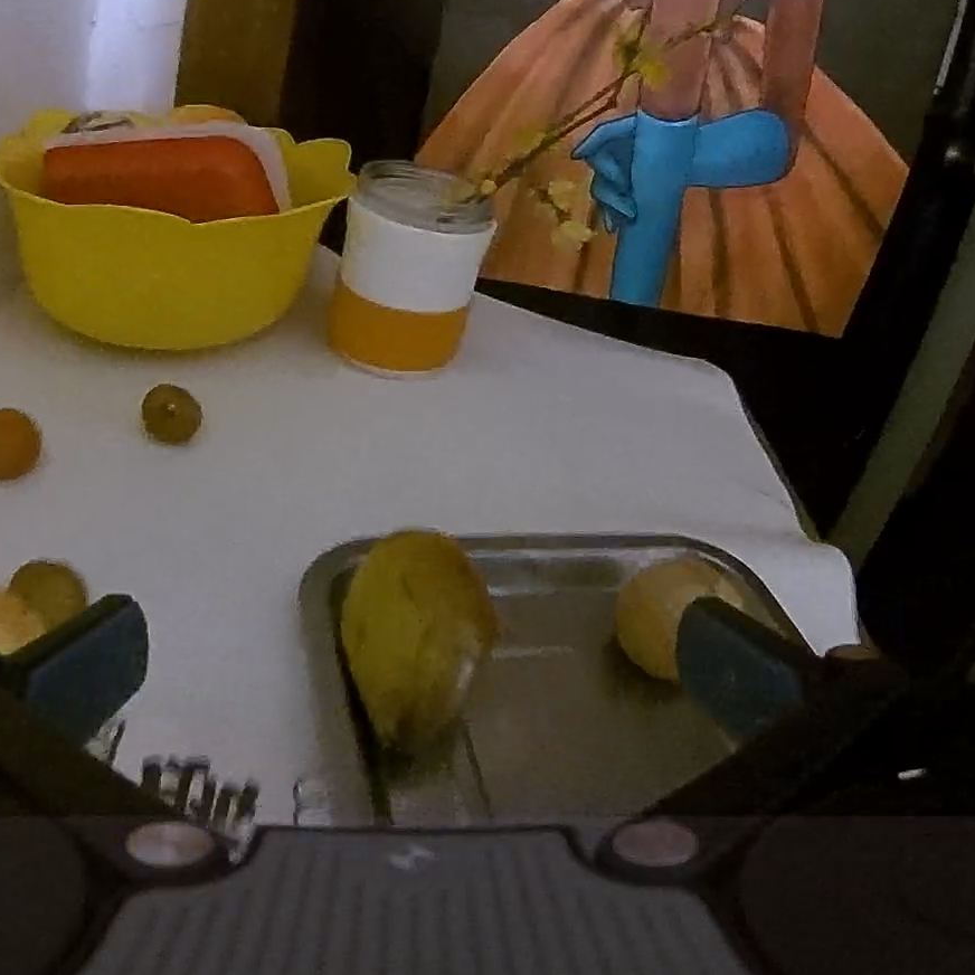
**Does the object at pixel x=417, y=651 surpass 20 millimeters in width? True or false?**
true

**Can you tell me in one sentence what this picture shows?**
A gripper reaches over a white-covered table holding a metal tray with a yellowish-green fruit and a round pale item, with a yellow bowl, a jar with a twig and a colourful painting behind.

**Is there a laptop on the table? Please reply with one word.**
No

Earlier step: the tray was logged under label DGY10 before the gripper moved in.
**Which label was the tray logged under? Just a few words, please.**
DGY10

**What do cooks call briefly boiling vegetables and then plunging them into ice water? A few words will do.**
Blanching

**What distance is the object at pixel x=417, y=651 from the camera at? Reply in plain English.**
The depth is 254 millimeters.

